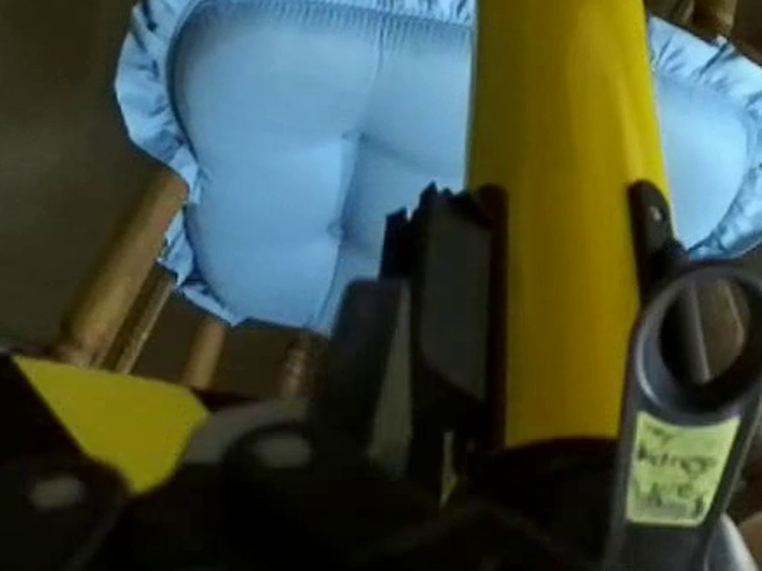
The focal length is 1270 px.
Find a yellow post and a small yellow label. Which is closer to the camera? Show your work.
Yellow post: pixel (568, 148), depth ≈ 36.3 cm
Small yellow label: pixel (683, 452), depth ≈ 21.7 cm
Compare the depths: 21.7 < 36.3
Closer to the camera: small yellow label
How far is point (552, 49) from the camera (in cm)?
40.6
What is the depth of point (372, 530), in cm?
10.1
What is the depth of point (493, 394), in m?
0.295
